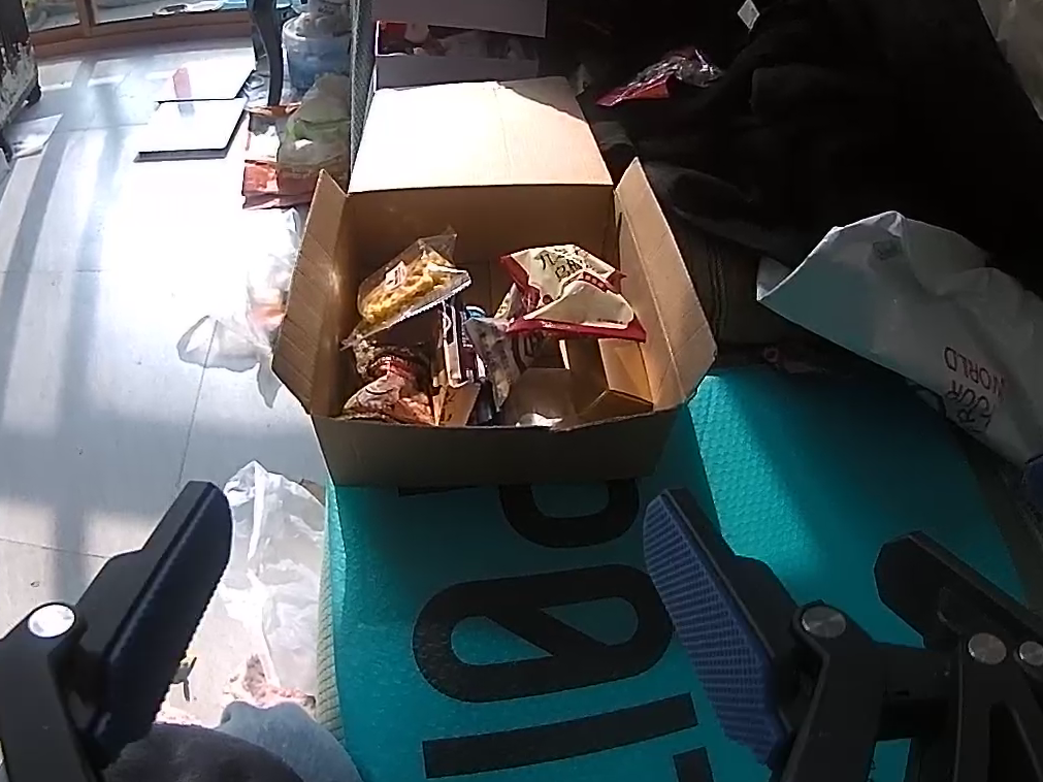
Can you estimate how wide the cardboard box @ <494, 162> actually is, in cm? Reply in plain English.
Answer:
26.7 cm
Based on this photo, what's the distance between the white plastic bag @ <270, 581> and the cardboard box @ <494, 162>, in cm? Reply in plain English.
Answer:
roughly 45.7 cm
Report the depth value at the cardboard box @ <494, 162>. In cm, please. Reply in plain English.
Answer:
Its depth is about 55.2 cm.
